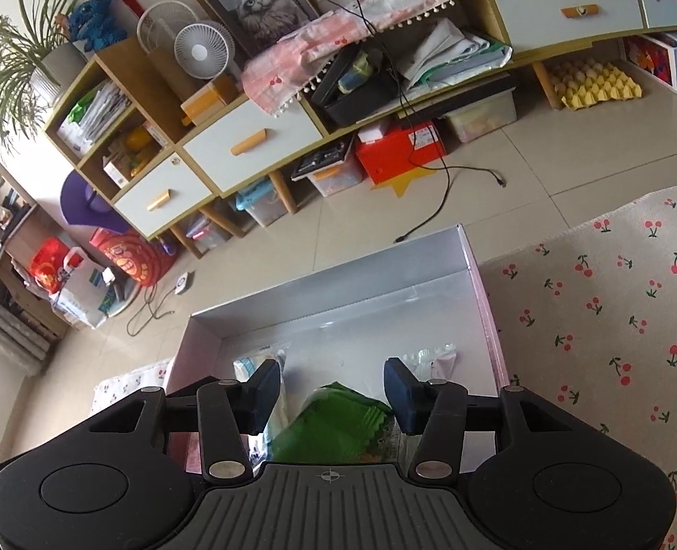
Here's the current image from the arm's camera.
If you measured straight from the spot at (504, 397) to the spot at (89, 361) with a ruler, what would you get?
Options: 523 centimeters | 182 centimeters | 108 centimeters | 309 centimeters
182 centimeters
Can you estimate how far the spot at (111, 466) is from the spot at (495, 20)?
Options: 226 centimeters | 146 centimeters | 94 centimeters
94 centimeters
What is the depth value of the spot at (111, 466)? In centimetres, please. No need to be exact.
5 centimeters
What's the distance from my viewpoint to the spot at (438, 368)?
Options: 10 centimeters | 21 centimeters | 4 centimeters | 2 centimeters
21 centimeters
